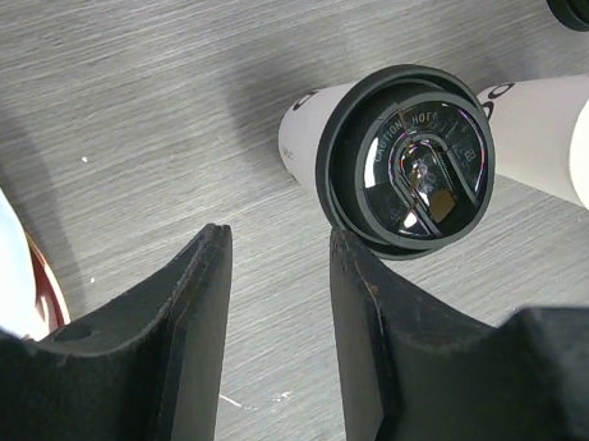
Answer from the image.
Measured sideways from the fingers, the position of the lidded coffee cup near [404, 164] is 2.1 in to the right.
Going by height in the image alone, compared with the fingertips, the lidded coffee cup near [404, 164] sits higher.
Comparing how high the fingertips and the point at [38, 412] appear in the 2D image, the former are higher.
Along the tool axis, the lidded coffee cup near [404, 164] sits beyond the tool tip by 2.3 in.
